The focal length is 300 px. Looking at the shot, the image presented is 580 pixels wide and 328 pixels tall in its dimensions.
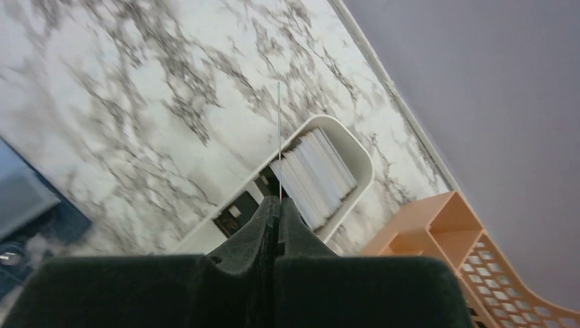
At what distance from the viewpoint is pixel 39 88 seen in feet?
0.986

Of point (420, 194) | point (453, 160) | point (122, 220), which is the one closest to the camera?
point (122, 220)

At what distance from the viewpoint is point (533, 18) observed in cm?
34.9

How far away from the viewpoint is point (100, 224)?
0.287 m

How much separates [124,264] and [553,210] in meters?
0.562

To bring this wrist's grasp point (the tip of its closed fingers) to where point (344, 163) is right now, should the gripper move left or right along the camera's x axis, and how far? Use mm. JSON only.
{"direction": "right", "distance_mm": 66}

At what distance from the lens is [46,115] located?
0.296m

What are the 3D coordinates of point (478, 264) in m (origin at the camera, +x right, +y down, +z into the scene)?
(0.261, 0.139, 0.411)

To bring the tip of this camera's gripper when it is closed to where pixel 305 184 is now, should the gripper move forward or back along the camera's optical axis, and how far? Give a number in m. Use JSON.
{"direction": "forward", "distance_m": 0.177}

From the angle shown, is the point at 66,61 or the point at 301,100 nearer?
the point at 66,61

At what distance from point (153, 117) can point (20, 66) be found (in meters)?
0.133

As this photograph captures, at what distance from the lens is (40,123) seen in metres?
0.292

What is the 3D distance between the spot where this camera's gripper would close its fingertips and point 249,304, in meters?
0.096

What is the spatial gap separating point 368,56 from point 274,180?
322 millimetres

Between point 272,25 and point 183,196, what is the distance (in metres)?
0.293

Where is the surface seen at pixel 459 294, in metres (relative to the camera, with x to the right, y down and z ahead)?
(0.018, 0.014, 0.031)

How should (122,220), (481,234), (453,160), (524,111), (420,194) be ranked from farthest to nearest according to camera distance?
(453,160) → (420,194) → (524,111) → (481,234) → (122,220)

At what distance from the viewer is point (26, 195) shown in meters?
0.247

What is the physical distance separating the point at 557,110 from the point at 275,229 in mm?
443

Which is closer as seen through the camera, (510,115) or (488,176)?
(510,115)

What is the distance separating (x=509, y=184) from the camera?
18.00 inches

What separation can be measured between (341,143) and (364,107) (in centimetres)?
14.8

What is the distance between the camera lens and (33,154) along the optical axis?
282 millimetres

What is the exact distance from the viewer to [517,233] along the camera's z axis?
48.2 centimetres

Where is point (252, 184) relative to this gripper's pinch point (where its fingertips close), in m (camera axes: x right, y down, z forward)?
(-0.041, 0.004, 0.207)

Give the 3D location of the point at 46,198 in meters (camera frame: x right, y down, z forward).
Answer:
(-0.205, 0.027, 0.245)

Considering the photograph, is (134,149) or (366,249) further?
(366,249)
